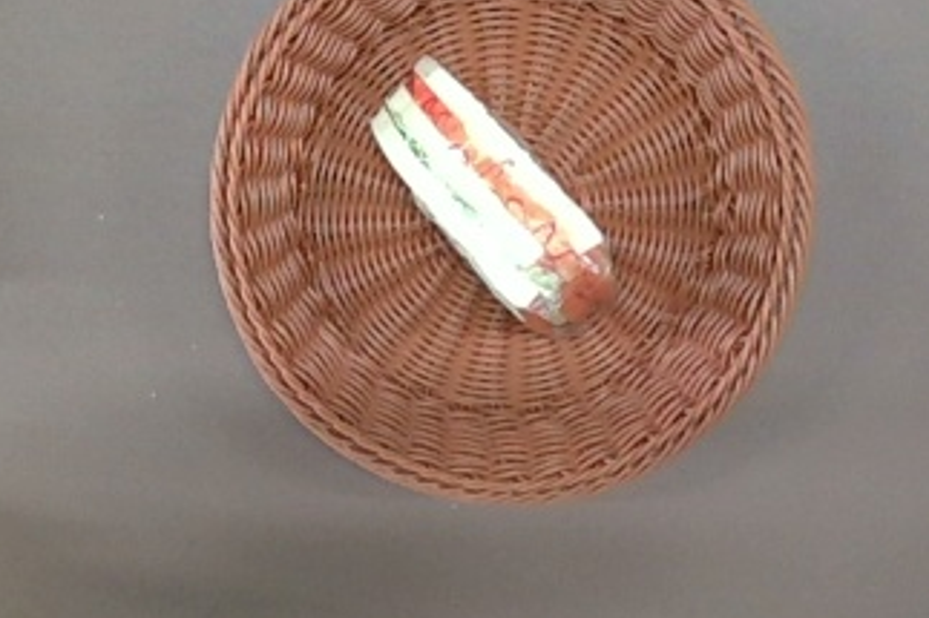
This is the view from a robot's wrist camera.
<question>Of the two, the basket located at 320,288 and the sandwich located at 490,196, which one is farther back?</question>
<answer>the basket</answer>
<question>12 cm of clearance, enough for the sandwich located at 490,196?</question>
<answer>yes</answer>
